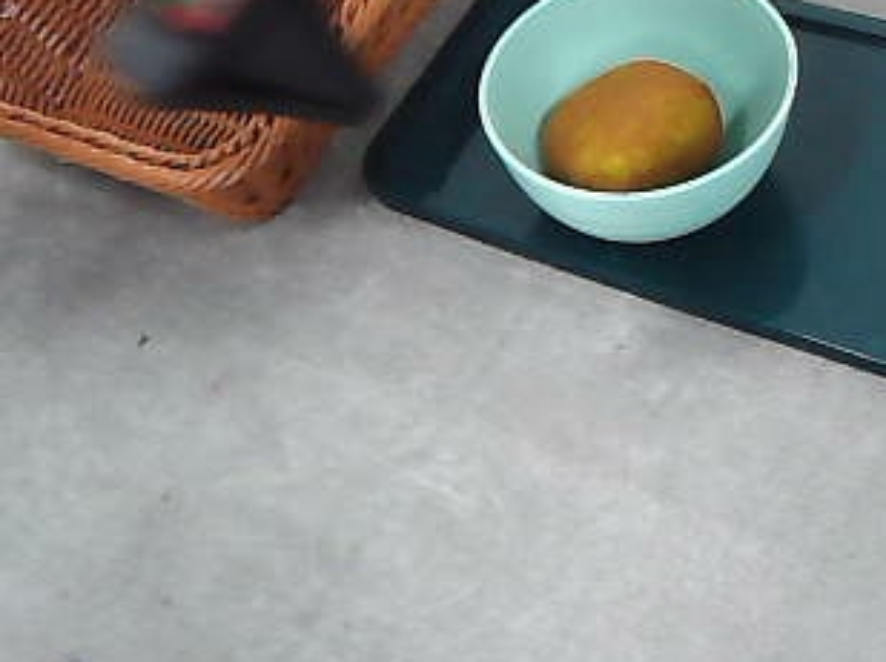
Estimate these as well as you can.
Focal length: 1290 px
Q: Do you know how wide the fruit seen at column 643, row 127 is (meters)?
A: roughly 0.071 m
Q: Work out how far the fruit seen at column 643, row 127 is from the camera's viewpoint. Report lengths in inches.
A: roughly 19.1 in
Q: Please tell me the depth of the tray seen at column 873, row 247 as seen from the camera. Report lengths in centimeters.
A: roughly 49.4 cm
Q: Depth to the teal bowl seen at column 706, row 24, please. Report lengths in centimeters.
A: roughly 51.5 cm
